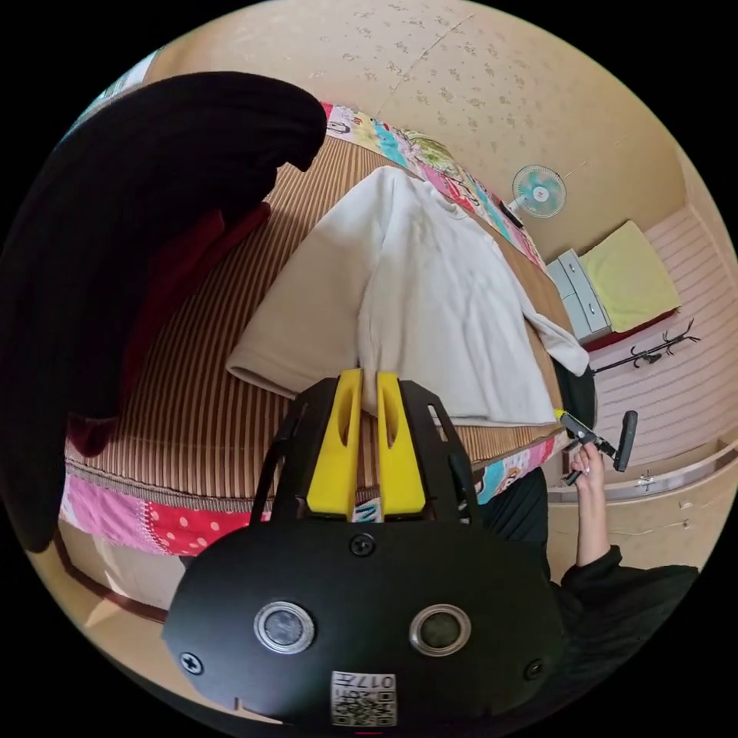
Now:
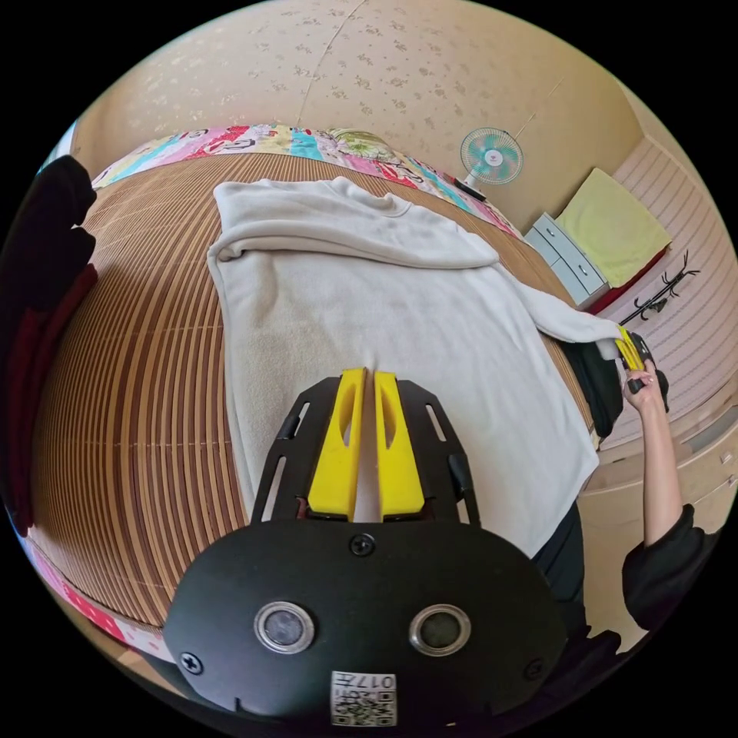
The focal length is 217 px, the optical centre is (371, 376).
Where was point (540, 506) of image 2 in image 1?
[525, 449]
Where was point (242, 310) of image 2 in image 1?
[412, 294]
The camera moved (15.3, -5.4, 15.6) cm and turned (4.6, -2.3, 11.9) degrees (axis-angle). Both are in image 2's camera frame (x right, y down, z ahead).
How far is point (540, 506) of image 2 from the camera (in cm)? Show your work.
In image 1: (525, 449)
Lens distortion: too large to triangulate
Estimated depth ≈ 19.7 cm
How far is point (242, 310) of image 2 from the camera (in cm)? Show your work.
In image 1: (412, 294)
Lens distortion: too large to triangulate
Estimated depth ≈ 15.4 cm
